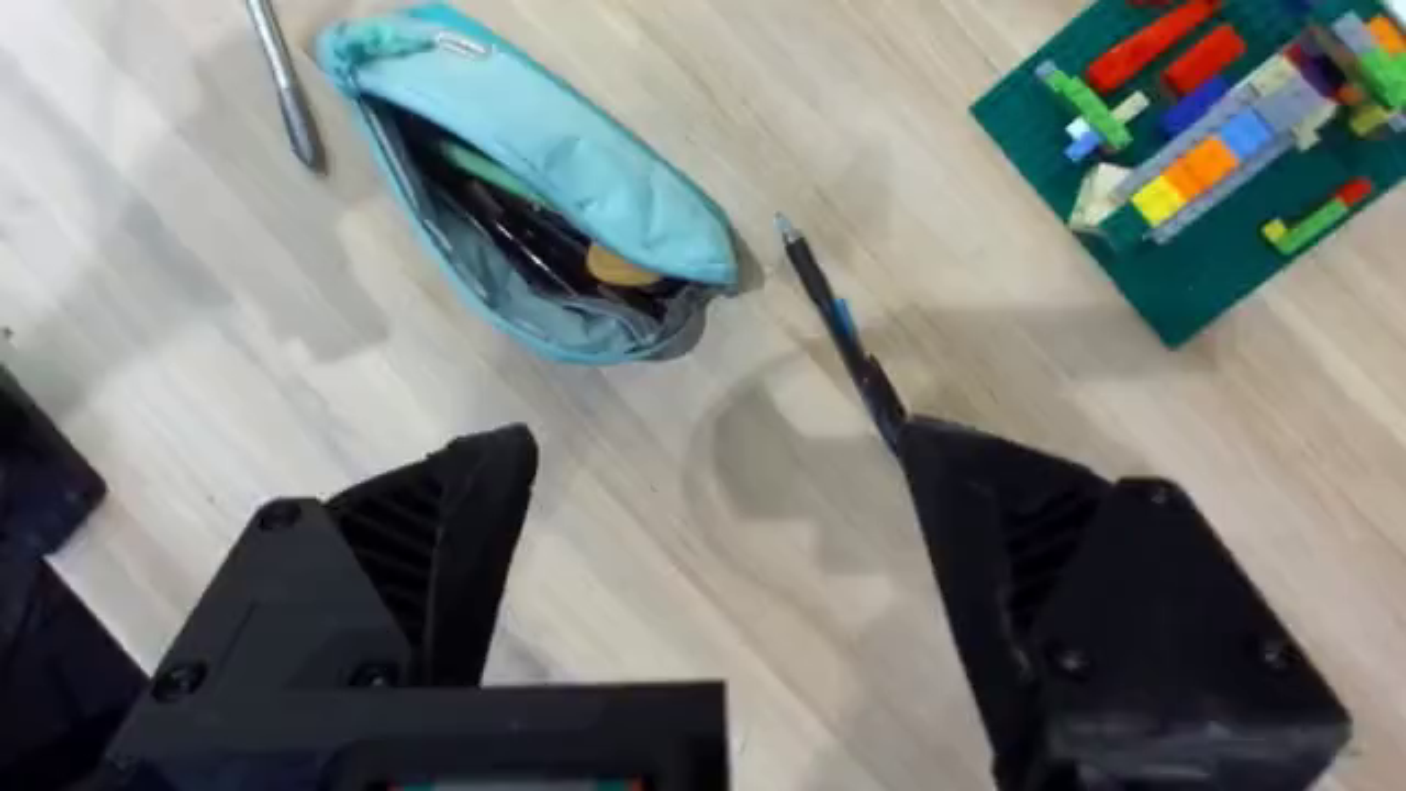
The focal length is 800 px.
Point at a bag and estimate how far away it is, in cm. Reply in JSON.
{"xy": [587, 201], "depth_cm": 36.6}
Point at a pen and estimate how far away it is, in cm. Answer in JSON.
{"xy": [295, 110], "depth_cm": 46.1}
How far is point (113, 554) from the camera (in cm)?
51.5
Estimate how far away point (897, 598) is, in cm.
43.9
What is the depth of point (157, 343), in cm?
49.8
